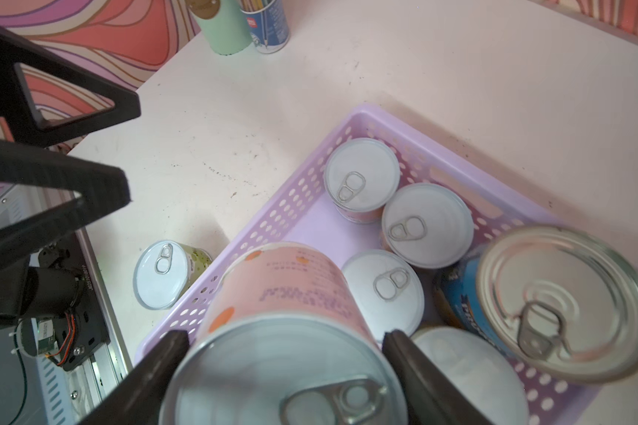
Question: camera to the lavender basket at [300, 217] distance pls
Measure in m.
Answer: 0.326 m

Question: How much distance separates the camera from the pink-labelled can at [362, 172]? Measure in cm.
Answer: 26.3 cm

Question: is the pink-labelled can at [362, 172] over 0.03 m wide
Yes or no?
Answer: yes

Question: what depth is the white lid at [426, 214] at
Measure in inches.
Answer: 9.3 in

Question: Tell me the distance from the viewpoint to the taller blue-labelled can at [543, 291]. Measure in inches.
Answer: 6.3 in

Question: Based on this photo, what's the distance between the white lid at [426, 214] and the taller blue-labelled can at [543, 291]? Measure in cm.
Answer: 9.4 cm

